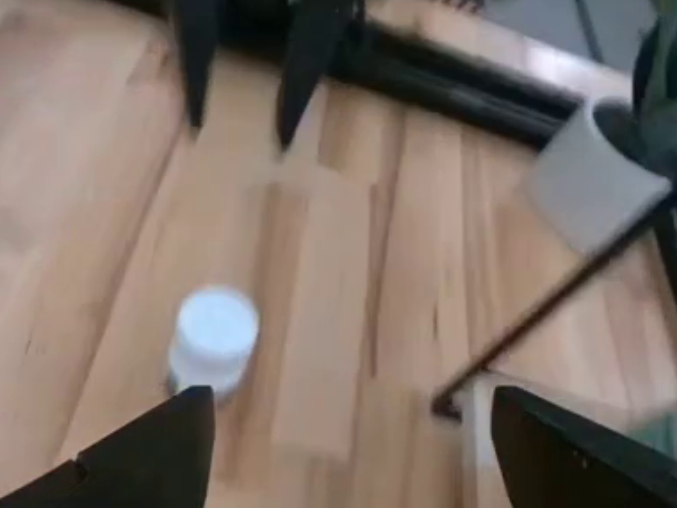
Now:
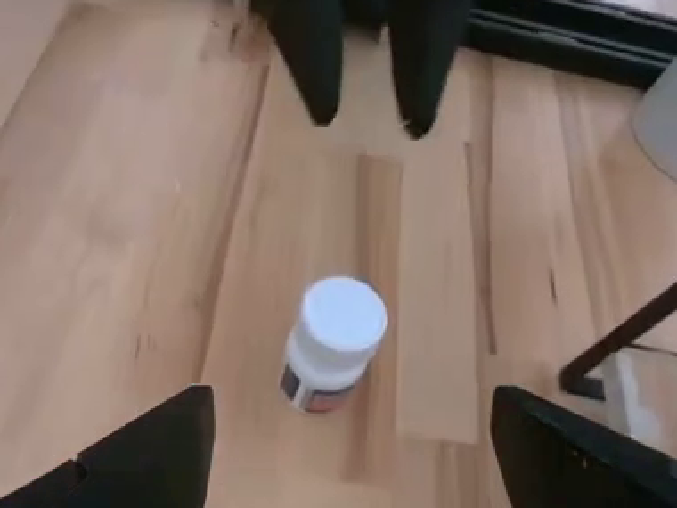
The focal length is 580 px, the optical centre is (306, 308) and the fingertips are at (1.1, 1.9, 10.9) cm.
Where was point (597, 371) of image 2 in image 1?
[459, 395]
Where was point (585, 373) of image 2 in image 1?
[451, 397]
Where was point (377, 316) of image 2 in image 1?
[249, 330]
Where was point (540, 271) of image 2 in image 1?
[426, 306]
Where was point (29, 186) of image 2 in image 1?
out of view
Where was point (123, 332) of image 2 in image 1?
[15, 332]
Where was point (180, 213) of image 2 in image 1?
[88, 222]
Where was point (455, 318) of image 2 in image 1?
[341, 342]
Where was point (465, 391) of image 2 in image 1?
[341, 409]
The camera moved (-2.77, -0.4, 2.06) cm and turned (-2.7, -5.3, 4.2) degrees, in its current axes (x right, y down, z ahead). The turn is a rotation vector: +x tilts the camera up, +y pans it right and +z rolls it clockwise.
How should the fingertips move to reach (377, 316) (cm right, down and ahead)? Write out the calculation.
Match in image 1: (249, 330)
Lens distortion: small
Corrected for the turn = (249, 330) rotated by (2.7, 5.3, -4.2) degrees = (304, 305)
Parallax in x = 304 − 377 = -73 px
Pixels from centre = 304 − 306 = -2 px
Depth = (focal length × move right − pixels from centre × move ahead) ÷ parallax = (580 × (-2.77) − (-2) × 2.06) ÷ (-73) = (-1606.6 − (-4.12)) ÷ (-73) = -1602.48 ÷ (-73) = 22.0 cm
Right of the camera = (x − centre x) × depth ÷ focal length = (377 − 306) × 22.0 ÷ 580 = 2.7 cm
Down from the camera = (y − centre y) × depth ÷ focal length = (316 − 308) × 22.0 ÷ 580 = 0.3 cm
Offset = (right, down, depth) − fingertips = (2.7, 0.3, 22.0) − (1.1, 1.9, 10.9) = (1.6, -1.6, 11.1) cm
Is that point where the fingertips would close? no
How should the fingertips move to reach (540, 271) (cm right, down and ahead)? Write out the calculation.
Match in image 1: (426, 306)
Lens distortion: small
Corrected for the turn = (426, 306) rotated by (2.7, 5.3, -4.2) degrees = (482, 267)
Parallax in x = 482 − 540 = -58 px
Pixels from centre = 482 − 306 = 176 px
Depth = (focal length × move right − pixels from centre × move ahead) ÷ parallax = (580 × (-2.77) − 176 × 2.06) ÷ (-58) = (-1606.6 − 362.56) ÷ (-58) = -1969.16 ÷ (-58) = 34.0 cm
Right of the camera = (x − centre x) × depth ÷ focal length = (540 − 306) × 34.0 ÷ 580 = 13.7 cm
Down from the camera = (y − centre y) × depth ÷ focal length = (271 − 308) × 34.0 ÷ 580 = -2.2 cm
Offset = (right, down, depth) − fingertips = (13.7, -2.2, 34.0) − (1.1, 1.9, 10.9) = (12.6, -4.1, 23.1) cm
Is that point where the fingertips would close? no
